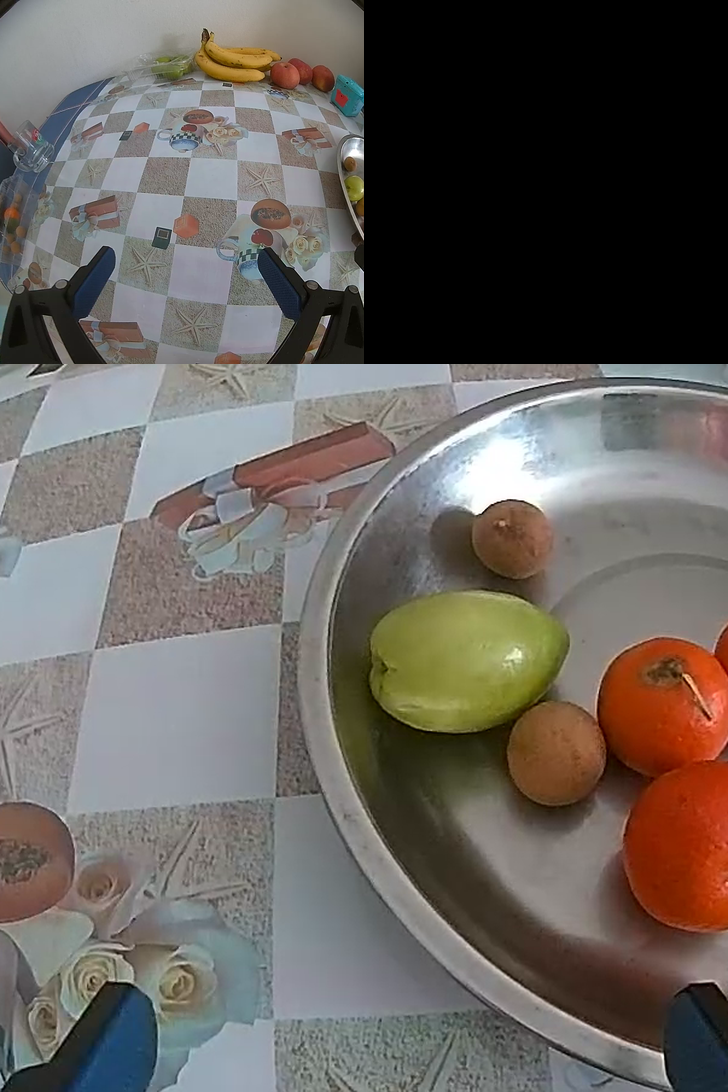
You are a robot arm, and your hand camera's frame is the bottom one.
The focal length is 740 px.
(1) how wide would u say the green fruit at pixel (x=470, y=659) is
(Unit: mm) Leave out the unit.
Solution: 50
